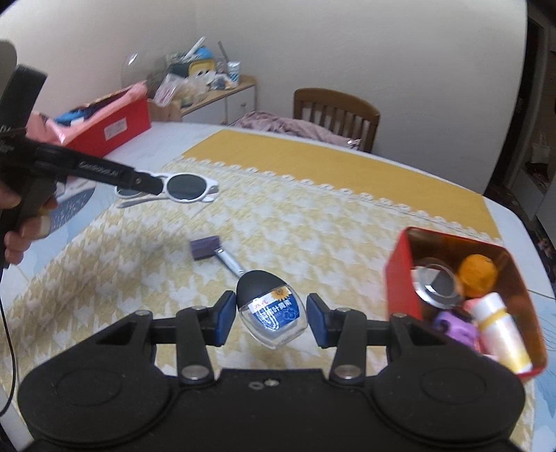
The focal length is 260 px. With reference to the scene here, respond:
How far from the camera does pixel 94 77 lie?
23.11 inches

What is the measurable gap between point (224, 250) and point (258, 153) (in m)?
0.289

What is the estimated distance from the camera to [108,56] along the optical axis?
599 millimetres

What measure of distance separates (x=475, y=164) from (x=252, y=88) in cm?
118.2

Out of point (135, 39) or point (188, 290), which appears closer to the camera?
point (188, 290)

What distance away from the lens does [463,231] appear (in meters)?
0.363

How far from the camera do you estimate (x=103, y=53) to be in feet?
1.886

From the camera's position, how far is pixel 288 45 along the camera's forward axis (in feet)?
3.166

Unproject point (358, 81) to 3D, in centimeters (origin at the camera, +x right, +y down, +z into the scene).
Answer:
(39.0, -70.9, 97.3)

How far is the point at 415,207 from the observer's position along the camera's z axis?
0.406 m

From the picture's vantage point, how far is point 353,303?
0.881 ft

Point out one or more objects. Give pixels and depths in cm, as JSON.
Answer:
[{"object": "purple block", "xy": [205, 247], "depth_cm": 30.3}, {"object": "metal nail clipper", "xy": [231, 263], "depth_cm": 29.9}, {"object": "red tin", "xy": [400, 278], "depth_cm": 24.2}]

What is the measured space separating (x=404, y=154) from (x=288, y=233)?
1.065 meters

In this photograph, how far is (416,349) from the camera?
0.199ft

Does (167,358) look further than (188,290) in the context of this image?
No

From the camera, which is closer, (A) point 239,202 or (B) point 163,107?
(A) point 239,202

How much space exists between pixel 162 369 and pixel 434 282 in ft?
0.976

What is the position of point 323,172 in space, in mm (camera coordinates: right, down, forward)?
(96, -122, 472)
